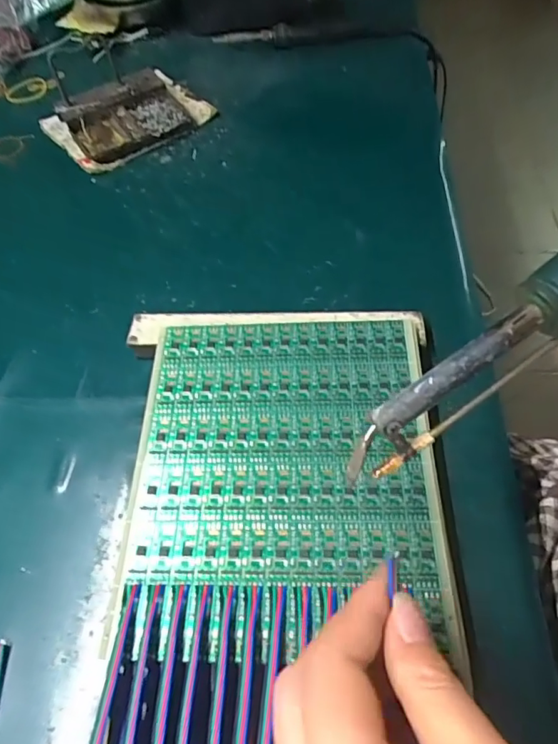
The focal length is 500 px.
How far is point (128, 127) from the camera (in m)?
0.502
